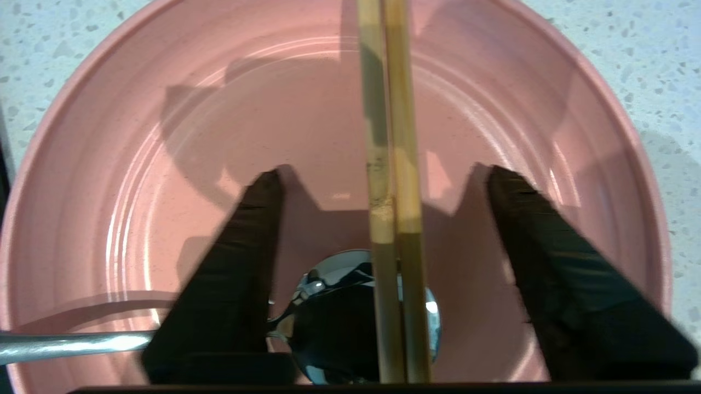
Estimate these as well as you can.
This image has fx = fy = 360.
Camera distance of the speckled pale countertop located at column 646, row 44?
A: 14.5 centimetres B: 8.5 centimetres

A

What depth does the camera see the spot at pixel column 579, row 185 at?
A: 27.8 centimetres B: 13.3 centimetres C: 6.4 centimetres D: 3.1 centimetres

B

The pink plate located at column 165, row 137 — depth?
A: 13.0 centimetres B: 7.1 centimetres

A

Could you figure out which of the spot at pixel column 91, row 132 and the spot at pixel column 668, row 105 is farther away?
A: the spot at pixel column 91, row 132 B: the spot at pixel column 668, row 105

B

How far does the speckled pale countertop located at column 646, row 44 sit from the pink plate located at column 165, row 137?
A: 9.7 centimetres B: 19.4 centimetres C: 2.4 centimetres D: 4.8 centimetres

B

Is it more than 6 centimetres from the camera to the spot at pixel column 154, row 101?
A: Yes B: No

A

what depth is the spot at pixel column 534, row 361 at
A: 42.0 centimetres B: 23.9 centimetres C: 7.8 centimetres D: 13.6 centimetres

D

Please give distance of the spot at pixel column 579, row 185 from the spot at pixel column 154, row 101.
A: 2.1 centimetres B: 4.1 centimetres C: 8.1 centimetres D: 15.9 centimetres

D

